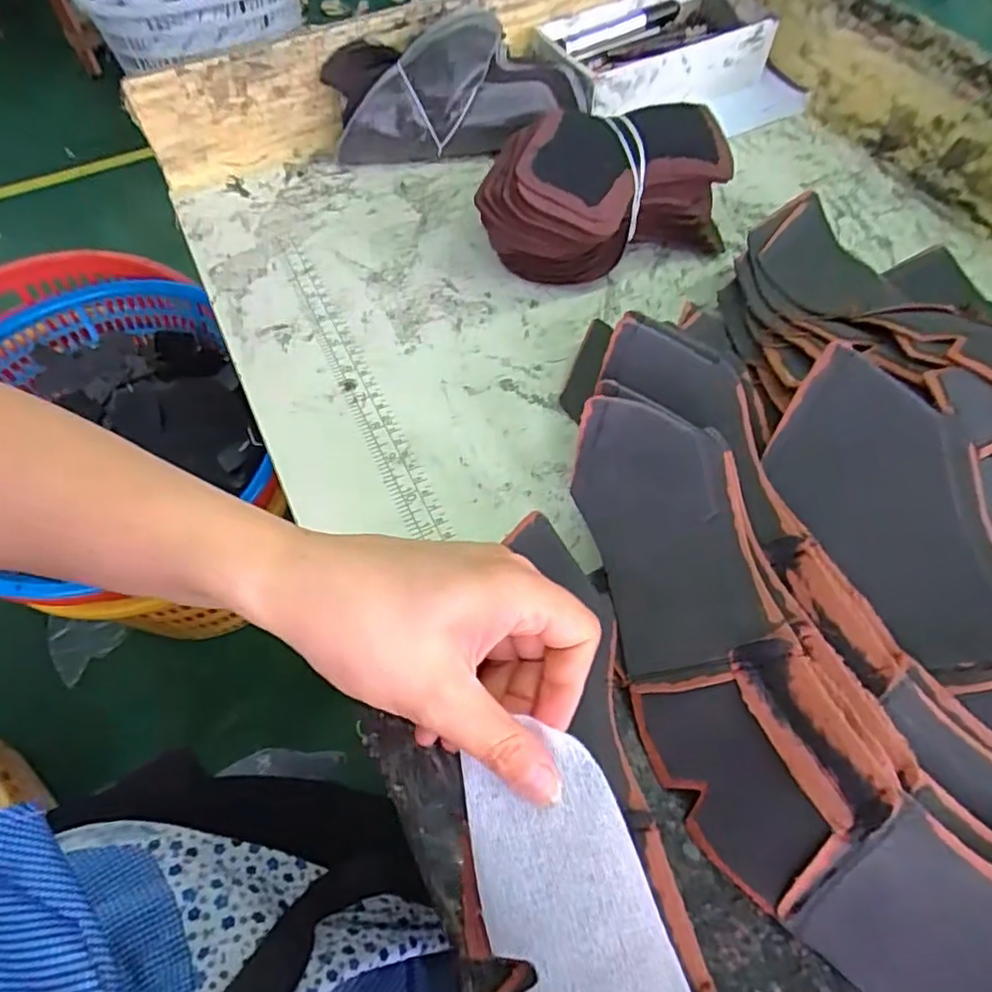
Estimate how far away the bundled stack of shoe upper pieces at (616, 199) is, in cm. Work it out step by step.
Endpoints: (481, 182), (729, 180)
Physical size ≈ 17.0 cm
Size in the image = √((729 − 481)² + (182 − 180)²) = 248 px
Focal length ≈ 630 px
Depth = focal length × physical size ÷ size in the image = 630 × 17.0 ÷ 248 = 43.2 cm
